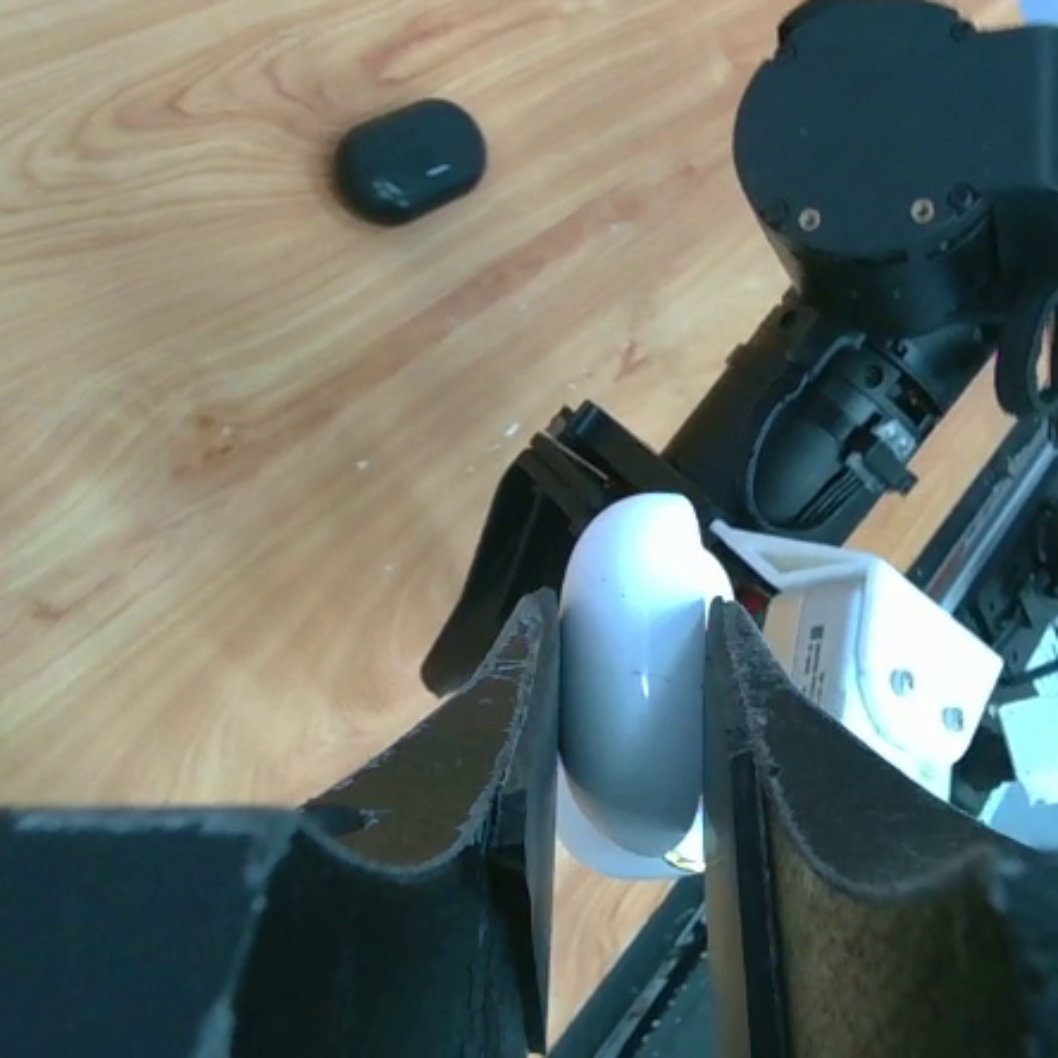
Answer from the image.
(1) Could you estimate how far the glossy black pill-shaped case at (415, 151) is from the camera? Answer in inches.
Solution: 15.3 in or so.
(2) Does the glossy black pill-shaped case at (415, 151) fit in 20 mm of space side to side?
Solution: No.
